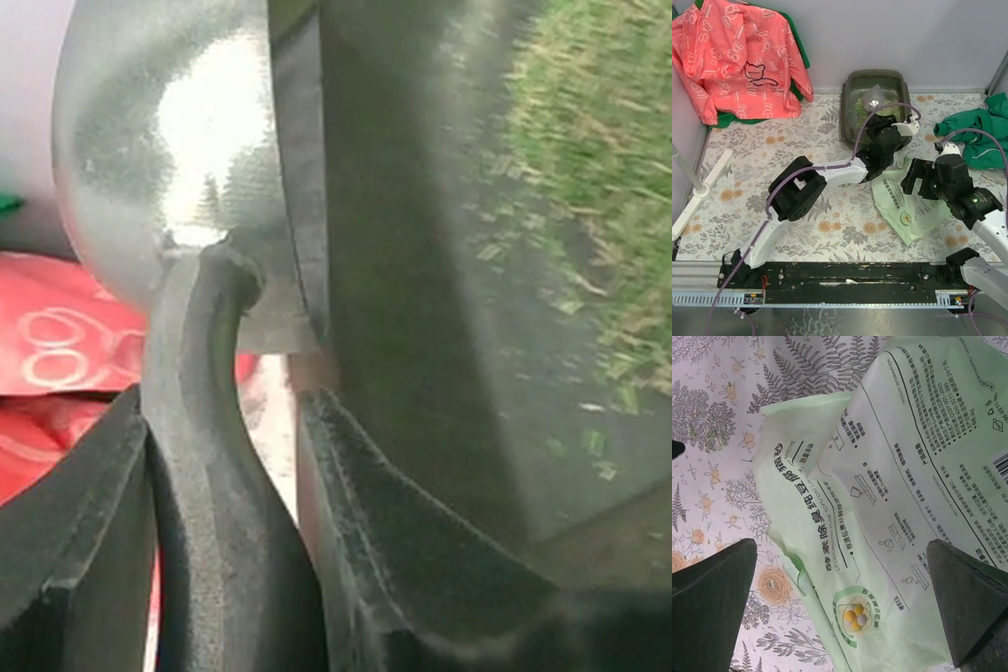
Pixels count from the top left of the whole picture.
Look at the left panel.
<question>I'd like to know which is nearer the camera: the surface at (x=193, y=227) or the surface at (x=449, y=381).</question>
<answer>the surface at (x=193, y=227)</answer>
<question>How much farther into the scene does the surface at (x=511, y=205) lie than the metal scoop seen at (x=177, y=123)?</question>
<answer>0.208 m</answer>
<question>the surface at (x=177, y=271) or the surface at (x=646, y=146) nearer to camera</question>
<answer>the surface at (x=177, y=271)</answer>
